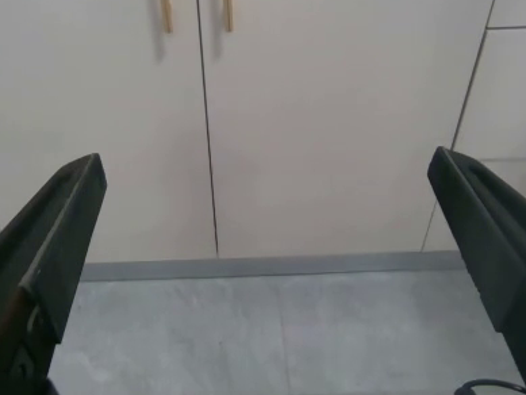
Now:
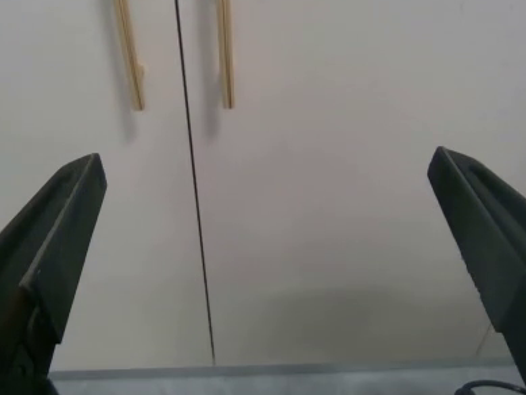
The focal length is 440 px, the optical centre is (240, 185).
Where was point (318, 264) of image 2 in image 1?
[295, 163]
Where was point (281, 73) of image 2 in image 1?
[264, 8]
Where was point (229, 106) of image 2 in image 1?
[229, 31]
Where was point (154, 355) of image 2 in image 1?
[171, 248]
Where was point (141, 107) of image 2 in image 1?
[169, 31]
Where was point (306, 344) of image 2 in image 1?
[289, 238]
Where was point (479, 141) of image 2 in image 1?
[405, 60]
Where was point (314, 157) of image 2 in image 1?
[289, 73]
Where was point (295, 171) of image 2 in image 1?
[276, 83]
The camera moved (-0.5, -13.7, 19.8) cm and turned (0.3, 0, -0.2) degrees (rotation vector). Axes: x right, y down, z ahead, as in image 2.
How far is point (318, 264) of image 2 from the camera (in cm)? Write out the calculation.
In image 1: (295, 163)
Lens distortion: small
With the camera's turn undone = (295, 163) rotated by (-0.3, 0, 0.2) degrees = (295, 166)
Disparity in y = 166 − 264 = -98 px
Pixels from centre = 166 − 185 = -19 px
Depth = (focal length × move down − pixels from centre × move ahead) ÷ disparity = (440 × (-13.7) − (-19) × 19.8) ÷ (-98) = (-6028 − (-376.2)) ÷ (-98) = -5651.8 ÷ (-98) = 57.7 cm
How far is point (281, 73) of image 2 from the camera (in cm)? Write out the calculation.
In image 1: (264, 8)
Lens distortion: small
With the camera's turn undone = (264, 8) rotated by (-0.3, 0, 0.2) degrees = (265, 11)
Disparity in y = 11 − 73 = -62 px
Pixels from centre = 11 − 185 = -174 px
Depth = (focal length × move down − pixels from centre × move ahead) ÷ disparity = (440 × (-13.7) − (-174) × 19.8) ÷ (-62) = (-6028 − (-3445.2)) ÷ (-62) = -2582.8 ÷ (-62) = 41.7 cm
